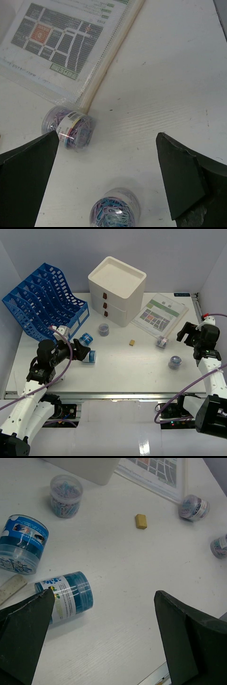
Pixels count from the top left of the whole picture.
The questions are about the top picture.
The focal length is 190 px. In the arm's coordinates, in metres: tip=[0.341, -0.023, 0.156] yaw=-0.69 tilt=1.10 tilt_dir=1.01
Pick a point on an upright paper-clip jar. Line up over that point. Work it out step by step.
Upright paper-clip jar: at (115, 210)
Where the gripper would land: (133, 144)
Gap right in the picture ≈ -0.014 m
Gap up in the picture ≈ -0.082 m
Picture right, in the arm's axes = (cos(yaw), sin(yaw)) = (cos(-0.69), sin(-0.69)) = (0.771, -0.637)
Picture up, in the arm's axes = (-sin(yaw), cos(yaw)) = (0.637, 0.771)
Move = gap right × picture right + gap up × picture up = -0.014 × (0.771, -0.637) + (-0.082) × (0.637, 0.771) = (-0.063, -0.054) m
Goal = tip + move = (0.341, -0.023) + (-0.063, -0.054) = (0.278, -0.077) m
Length of the move = √((-0.063)² + (-0.054)²) = 0.083 m
Lined up already (within 0.02 m)? 0.083 ≥ 0.02, so no
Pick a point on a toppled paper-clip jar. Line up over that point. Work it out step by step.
Toppled paper-clip jar: at (69, 127)
Where the gripper would land: (133, 144)
Gap right in the picture ≈ -0.077 m
Gap up in the picture ≈ 0.021 m
Picture right, in the arm's axes = (cos(yaw), sin(yaw)) = (cos(-0.69), sin(-0.69)) = (0.771, -0.637)
Picture up, in the arm's axes = (-sin(yaw), cos(yaw)) = (0.637, 0.771)
Move = gap right × picture right + gap up × picture up = -0.077 × (0.771, -0.637) + 0.021 × (0.637, 0.771) = (-0.046, 0.065) m
Goal = tip + move = (0.341, -0.023) + (-0.046, 0.065) = (0.295, 0.042) m
Length of the move = √((-0.046)² + 0.065²) = 0.080 m
Lined up already (within 0.02 m)? 0.080 ≥ 0.02, so no
